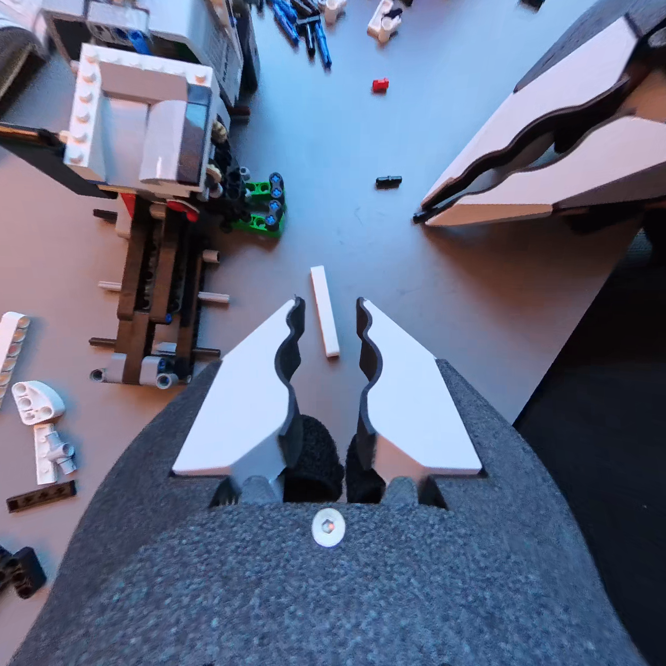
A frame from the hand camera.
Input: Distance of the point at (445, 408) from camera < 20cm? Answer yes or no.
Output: yes
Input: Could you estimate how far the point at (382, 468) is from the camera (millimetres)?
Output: 73mm
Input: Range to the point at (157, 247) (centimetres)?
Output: 15.6cm
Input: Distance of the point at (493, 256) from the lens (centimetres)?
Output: 18.8cm
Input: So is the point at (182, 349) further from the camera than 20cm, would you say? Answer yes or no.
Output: no
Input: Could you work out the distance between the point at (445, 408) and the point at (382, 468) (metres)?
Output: 0.024m
